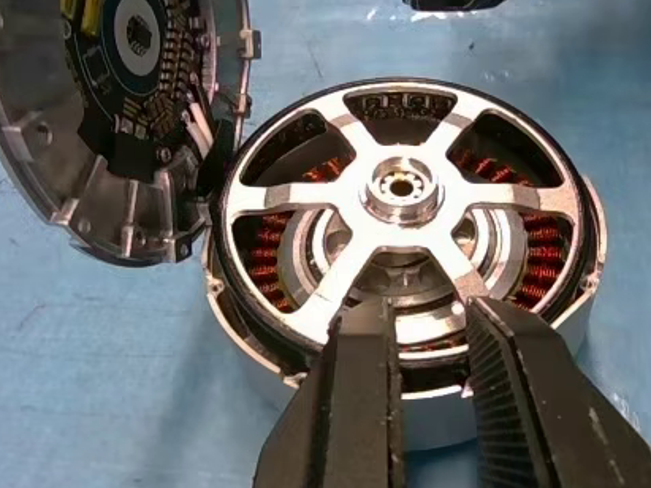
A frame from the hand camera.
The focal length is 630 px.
> What distance is the spot at pixel <411, 251> from the camera at? Reply in plain English.
The distance from the camera to the spot at pixel <411, 251> is 13.4 centimeters.
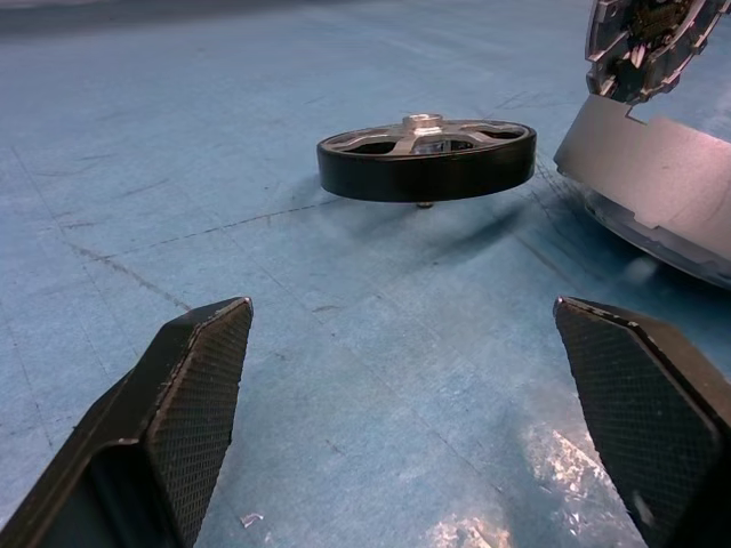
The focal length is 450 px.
> What distance is the spot at pixel <147, 254> from the camera at? Reply in plain English.
The distance from the camera to the spot at pixel <147, 254> is 15.7 centimeters.
